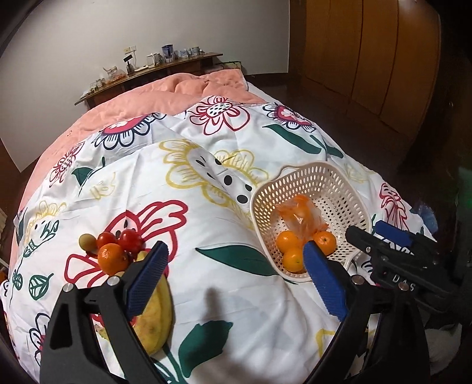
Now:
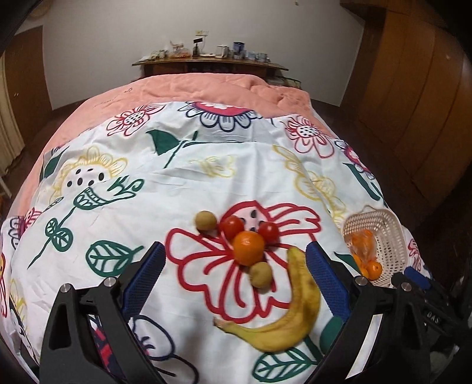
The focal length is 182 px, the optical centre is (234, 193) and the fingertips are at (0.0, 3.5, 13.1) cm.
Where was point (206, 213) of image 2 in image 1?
[84, 236]
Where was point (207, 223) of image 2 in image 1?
[86, 244]
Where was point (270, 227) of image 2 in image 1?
[126, 235]
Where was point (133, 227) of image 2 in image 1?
[48, 261]
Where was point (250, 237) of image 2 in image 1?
[107, 249]
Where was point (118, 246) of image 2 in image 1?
[40, 277]
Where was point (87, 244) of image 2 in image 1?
[28, 280]
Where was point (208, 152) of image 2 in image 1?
[101, 176]
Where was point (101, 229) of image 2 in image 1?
[33, 268]
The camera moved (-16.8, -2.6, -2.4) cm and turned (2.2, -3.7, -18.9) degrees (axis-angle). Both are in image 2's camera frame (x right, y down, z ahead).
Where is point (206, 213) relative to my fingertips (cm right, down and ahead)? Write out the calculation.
In image 1: (84, 236)
Lens distortion: too large to triangulate
Depth ≈ 21.5 cm
Right of the camera = (x - centre x) · depth / focal length = (206 - 234) · 21.5 / 182 = -3.3 cm
Down from the camera = (y - centre y) · depth / focal length = (213 - 193) · 21.5 / 182 = 2.4 cm
Offset = (right, down, depth) - fingertips = (-3.3, 2.4, 21.5) - (0.0, 3.5, 13.1) = (-3.3, -1.1, 8.4) cm
Is that point where the fingertips would close? no
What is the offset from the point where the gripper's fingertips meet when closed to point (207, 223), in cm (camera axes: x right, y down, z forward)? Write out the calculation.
In image 1: (86, 244)
Lens distortion: too large to triangulate
Depth ≈ 21.2 cm
Right of the camera = (x - centre x) · depth / focal length = (207 - 234) · 21.2 / 182 = -3.1 cm
Down from the camera = (y - centre y) · depth / focal length = (223 - 193) · 21.2 / 182 = 3.5 cm
Offset = (right, down, depth) - fingertips = (-3.1, 3.5, 21.2) - (0.0, 3.5, 13.1) = (-3.1, 0.0, 8.1) cm
Is that point where the fingertips would close? no
